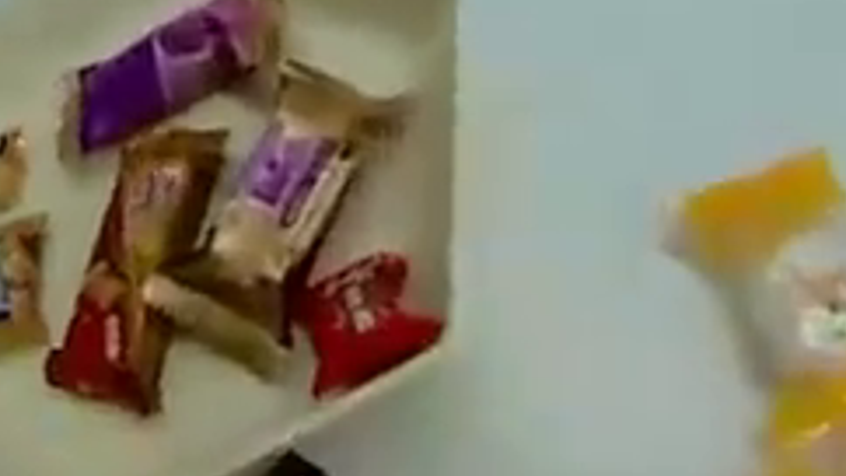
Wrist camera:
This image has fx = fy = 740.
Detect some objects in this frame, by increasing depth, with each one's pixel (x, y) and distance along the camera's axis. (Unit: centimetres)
red snack packet: [358, 323]; 16.0 cm
brown wrapped candy bar: [113, 351]; 17.3 cm
brown wrapped candy bar: [235, 295]; 17.4 cm

